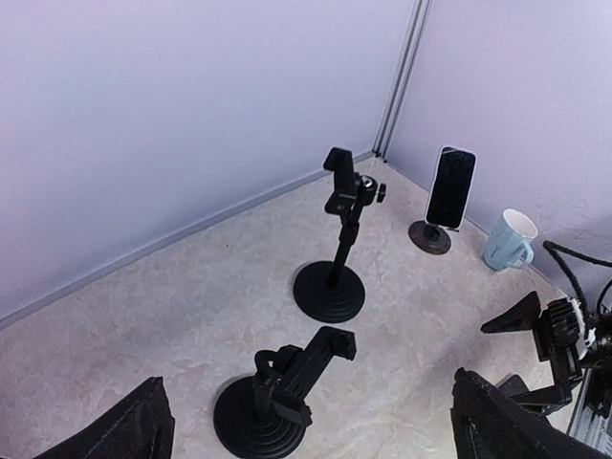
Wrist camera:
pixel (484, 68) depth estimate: 25 inches
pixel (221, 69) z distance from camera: 18 inches
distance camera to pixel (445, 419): 15 inches
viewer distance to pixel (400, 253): 24 inches
